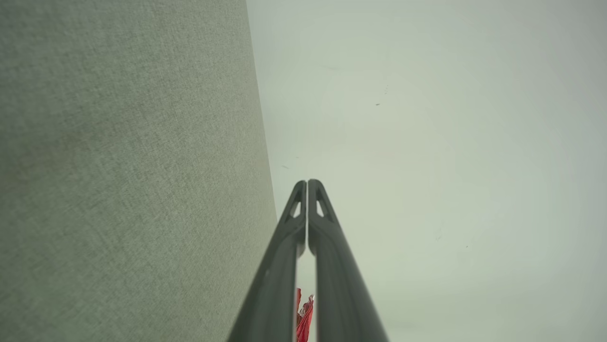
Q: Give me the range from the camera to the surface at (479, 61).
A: About 37.5 cm
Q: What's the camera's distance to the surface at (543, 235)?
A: About 51.7 cm
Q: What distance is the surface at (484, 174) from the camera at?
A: About 45.6 cm
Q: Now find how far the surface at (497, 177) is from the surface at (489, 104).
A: About 15.4 cm
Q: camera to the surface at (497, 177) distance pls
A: About 45.9 cm
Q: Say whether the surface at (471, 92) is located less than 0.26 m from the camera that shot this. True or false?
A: False
